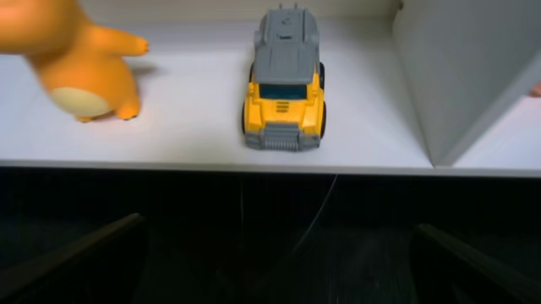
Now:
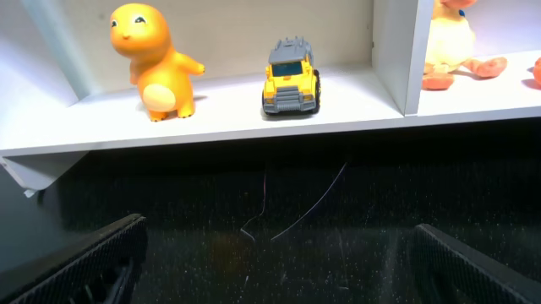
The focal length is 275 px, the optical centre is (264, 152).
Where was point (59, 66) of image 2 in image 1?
out of view
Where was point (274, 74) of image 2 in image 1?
[262, 95]
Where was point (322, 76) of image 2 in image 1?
[323, 47]
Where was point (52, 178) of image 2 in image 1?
out of view
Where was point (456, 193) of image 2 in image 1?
[457, 230]
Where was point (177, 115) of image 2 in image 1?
[114, 115]
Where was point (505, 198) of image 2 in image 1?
[508, 241]
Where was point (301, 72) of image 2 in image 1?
[304, 97]
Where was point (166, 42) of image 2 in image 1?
[69, 20]
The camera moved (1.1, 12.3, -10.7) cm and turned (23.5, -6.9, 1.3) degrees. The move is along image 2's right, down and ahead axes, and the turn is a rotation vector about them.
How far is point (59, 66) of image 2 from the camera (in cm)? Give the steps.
In image 1: out of view, so can't triangulate
Estimated depth ~ 47.5 cm
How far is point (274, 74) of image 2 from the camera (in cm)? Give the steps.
In image 1: (262, 95)
Lens distortion: small
Corrected for the turn = (262, 95) rotated by (-23.5, 6.9, -1.3) degrees = (296, 209)
Parallax in y = 209 - 74 = 135 px
Pixels from centre = 209 - 152 = 57 px
Depth = (focal length * move down - pixels from centre * move ahead) / parallax = (275 * 12.3 - 57 * (-10.7)) / 135 = (3382.5 - (-609.9)) / 135 = 3992.4 / 135 = 29.6 cm
